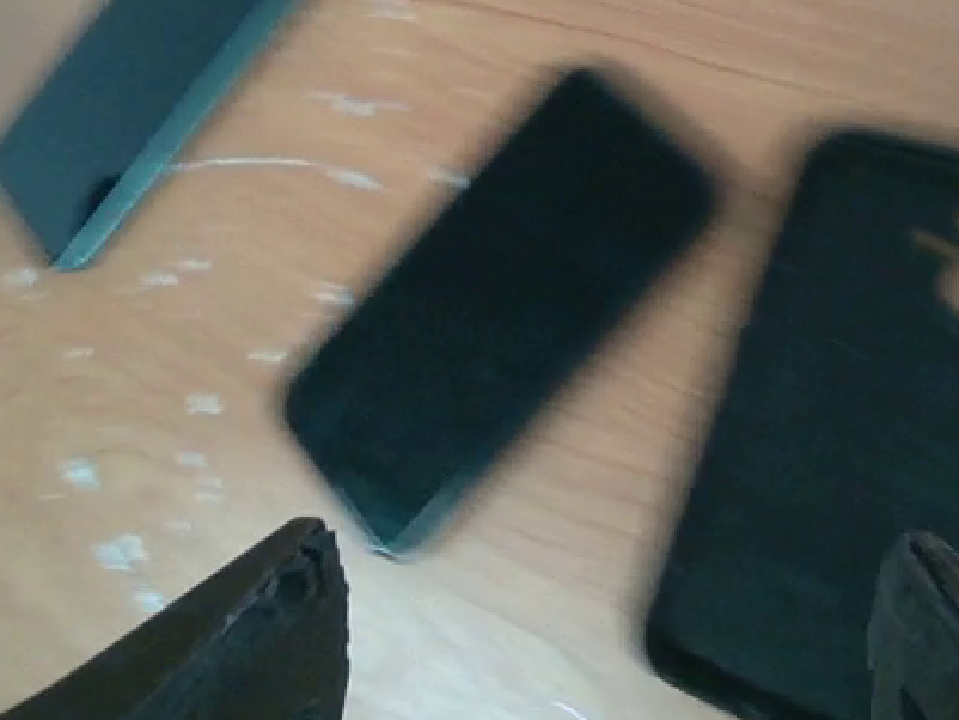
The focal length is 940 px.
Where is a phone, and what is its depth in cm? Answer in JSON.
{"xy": [589, 199], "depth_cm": 26.8}
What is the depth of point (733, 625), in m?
0.24
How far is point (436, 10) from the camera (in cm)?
30.7
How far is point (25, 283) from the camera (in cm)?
34.2
